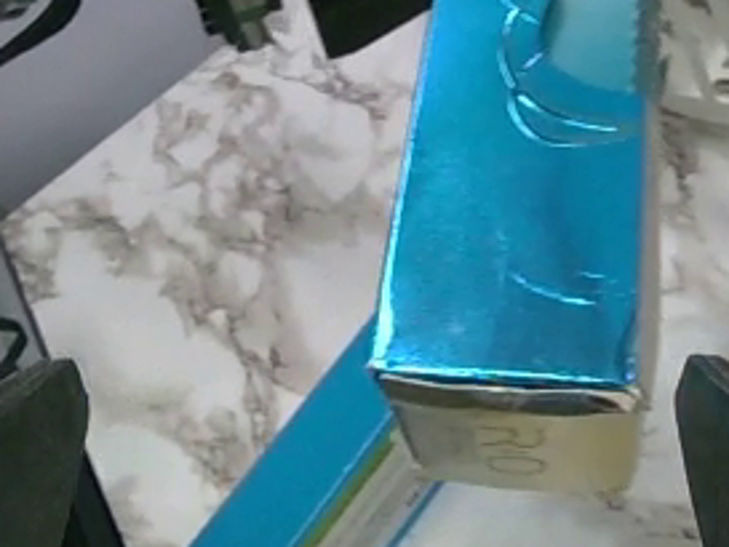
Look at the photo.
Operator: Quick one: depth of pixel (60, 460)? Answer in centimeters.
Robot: The depth is 14.3 cm.
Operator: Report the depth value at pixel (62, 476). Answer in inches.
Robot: About 5.7 in.
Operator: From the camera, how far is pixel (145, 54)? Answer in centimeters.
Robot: Approximately 72.6 cm.
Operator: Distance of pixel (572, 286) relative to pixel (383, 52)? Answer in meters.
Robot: I get 0.480 m.
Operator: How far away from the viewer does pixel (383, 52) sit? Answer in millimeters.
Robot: It's roughly 621 mm from the lens.
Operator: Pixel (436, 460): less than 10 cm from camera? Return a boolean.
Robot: False
